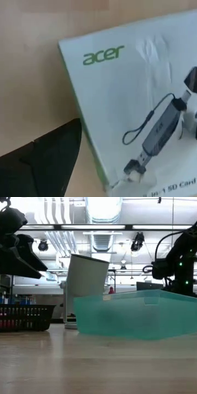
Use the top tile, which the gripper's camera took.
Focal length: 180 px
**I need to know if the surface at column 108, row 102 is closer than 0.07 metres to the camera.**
Nope.

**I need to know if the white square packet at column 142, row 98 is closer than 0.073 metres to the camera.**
Nope.

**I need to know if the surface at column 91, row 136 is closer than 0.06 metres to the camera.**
Nope.

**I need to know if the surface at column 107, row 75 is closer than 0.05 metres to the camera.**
Nope.

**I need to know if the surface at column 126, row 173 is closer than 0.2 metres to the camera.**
Yep.

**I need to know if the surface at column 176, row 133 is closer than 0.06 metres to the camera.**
Nope.

